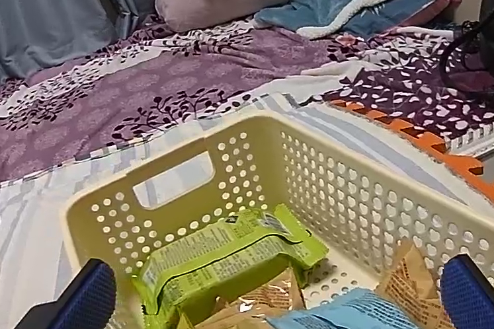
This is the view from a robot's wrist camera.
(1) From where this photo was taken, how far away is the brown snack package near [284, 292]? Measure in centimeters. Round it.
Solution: Somewhere near 24 centimetres.
